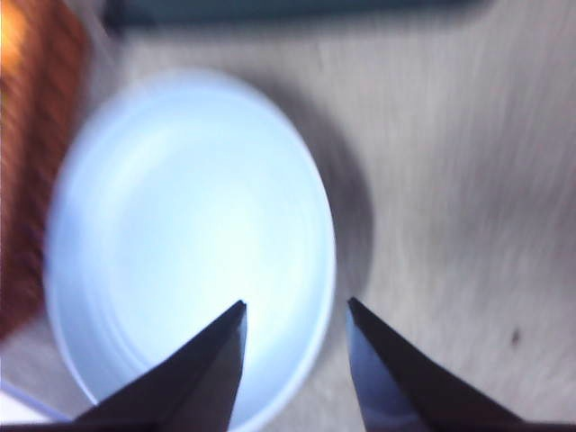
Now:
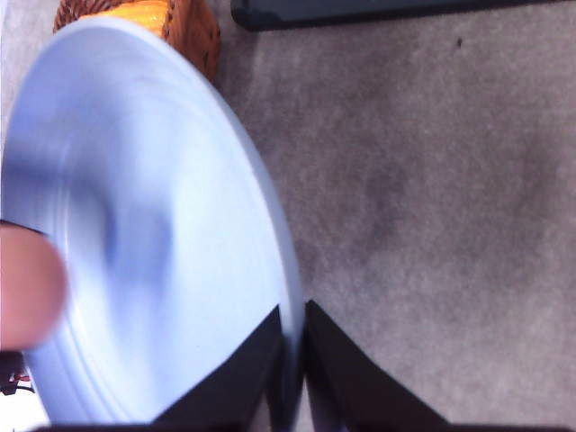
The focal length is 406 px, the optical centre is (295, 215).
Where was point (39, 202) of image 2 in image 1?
out of view
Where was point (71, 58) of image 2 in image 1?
out of view
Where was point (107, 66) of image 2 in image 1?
out of view
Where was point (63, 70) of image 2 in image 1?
out of view
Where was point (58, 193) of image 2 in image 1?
out of view
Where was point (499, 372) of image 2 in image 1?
hidden
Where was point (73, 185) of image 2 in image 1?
out of view
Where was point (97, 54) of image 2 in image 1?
out of view
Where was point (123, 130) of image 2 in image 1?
out of view
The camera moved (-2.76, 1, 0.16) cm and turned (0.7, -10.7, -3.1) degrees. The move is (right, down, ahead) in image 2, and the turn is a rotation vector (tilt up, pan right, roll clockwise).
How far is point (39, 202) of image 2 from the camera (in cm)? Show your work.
Match in image 1: out of view, so can't triangulate
Depth by eye ~ 20.3 cm
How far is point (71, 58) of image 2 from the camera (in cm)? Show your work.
Match in image 1: out of view, so can't triangulate
Depth by eye ~ 15.2 cm
